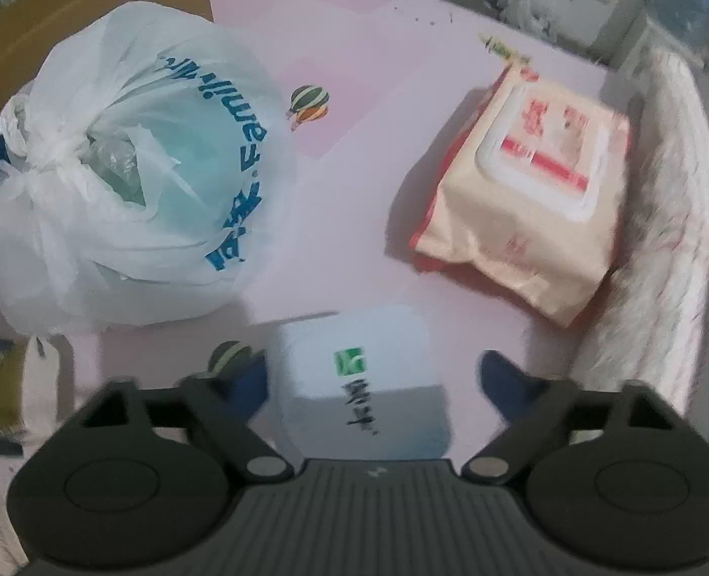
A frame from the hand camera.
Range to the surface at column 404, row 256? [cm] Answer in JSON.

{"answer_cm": 25.2}

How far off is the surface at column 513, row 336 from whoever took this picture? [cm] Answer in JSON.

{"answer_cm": 22.7}

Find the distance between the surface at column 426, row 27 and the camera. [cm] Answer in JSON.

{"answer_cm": 36.6}

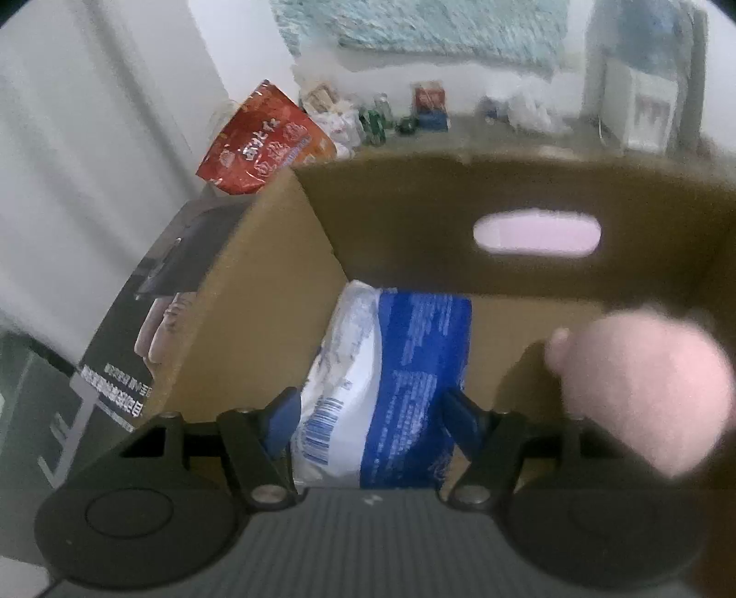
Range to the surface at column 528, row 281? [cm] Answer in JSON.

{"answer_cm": 21.1}

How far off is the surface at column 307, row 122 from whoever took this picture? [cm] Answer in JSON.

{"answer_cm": 110.2}

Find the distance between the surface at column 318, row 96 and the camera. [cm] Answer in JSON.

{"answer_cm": 131.3}

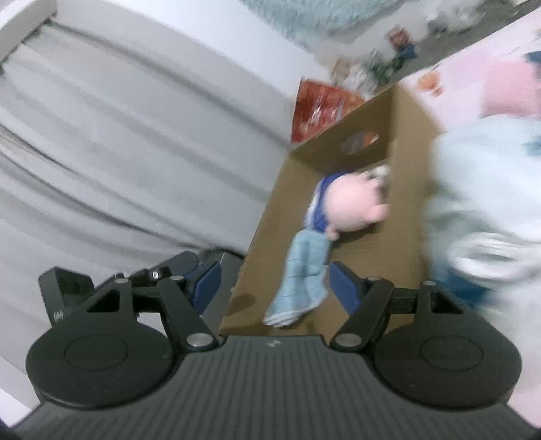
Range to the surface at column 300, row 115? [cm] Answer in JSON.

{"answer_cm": 144.2}

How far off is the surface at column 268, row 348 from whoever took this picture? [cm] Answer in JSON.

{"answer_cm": 5.4}

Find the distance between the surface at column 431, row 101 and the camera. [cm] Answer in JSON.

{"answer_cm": 36.1}

